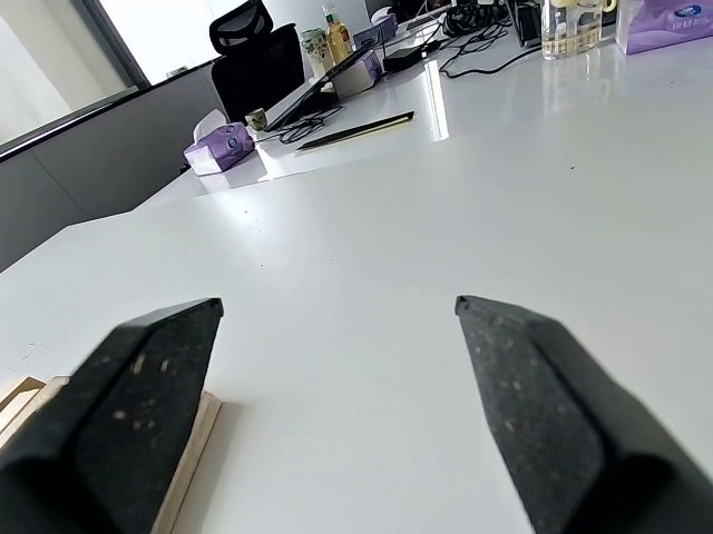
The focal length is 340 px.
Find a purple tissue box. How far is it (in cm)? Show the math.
Position in the image: (228, 144)
Endpoints: (193, 167), (247, 132)
Span in pixels = sqrt((247 - 193)**2 + (167 - 132)**2) = 64 px
Physical span ~ 14.2 cm
Distance = focal length * physical span / span in pixels = 340 * 14.2 / 64 = 75.4 cm
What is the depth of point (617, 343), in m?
0.163
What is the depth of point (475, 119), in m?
0.435
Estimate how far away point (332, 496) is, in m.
0.158
